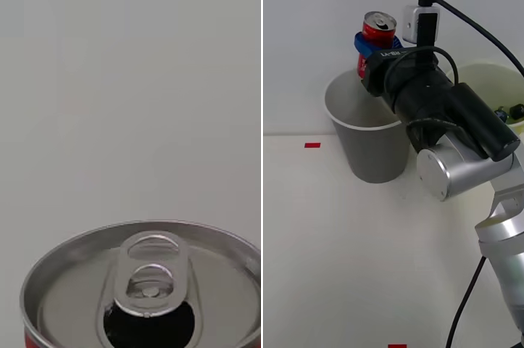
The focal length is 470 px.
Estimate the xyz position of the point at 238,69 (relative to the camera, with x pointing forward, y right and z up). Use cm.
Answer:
(20.6, 4.8, 4.6)

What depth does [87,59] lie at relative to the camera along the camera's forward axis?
24.6 centimetres

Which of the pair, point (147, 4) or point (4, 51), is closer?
point (147, 4)

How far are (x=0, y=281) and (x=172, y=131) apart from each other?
0.598 feet

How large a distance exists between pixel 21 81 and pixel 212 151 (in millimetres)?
118

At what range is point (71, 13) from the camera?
243 mm

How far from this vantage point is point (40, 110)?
0.271m

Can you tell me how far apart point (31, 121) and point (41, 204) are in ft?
0.169

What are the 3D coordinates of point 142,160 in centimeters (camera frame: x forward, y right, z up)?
(24.6, 0.6, 0.7)

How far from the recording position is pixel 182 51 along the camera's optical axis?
0.714ft

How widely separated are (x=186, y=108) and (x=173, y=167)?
31 millimetres

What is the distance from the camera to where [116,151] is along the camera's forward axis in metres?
0.253

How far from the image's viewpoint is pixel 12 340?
1.169ft

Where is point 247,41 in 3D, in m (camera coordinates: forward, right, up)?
(0.202, 0.050, 0.057)

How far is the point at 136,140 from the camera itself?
244mm

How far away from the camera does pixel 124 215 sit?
262 mm

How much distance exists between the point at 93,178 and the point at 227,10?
115mm

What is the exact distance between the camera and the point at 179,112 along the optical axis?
0.227 meters
